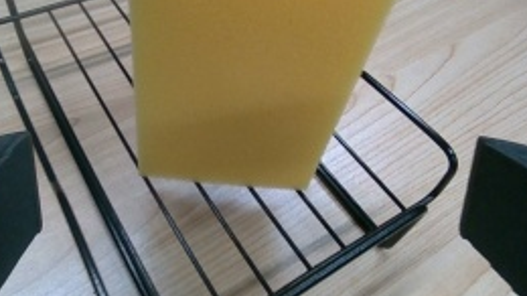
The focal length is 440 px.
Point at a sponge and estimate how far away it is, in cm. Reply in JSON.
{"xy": [262, 33], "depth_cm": 11.9}
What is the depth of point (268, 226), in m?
0.209
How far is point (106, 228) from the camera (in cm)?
20.2
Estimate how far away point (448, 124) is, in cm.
25.8
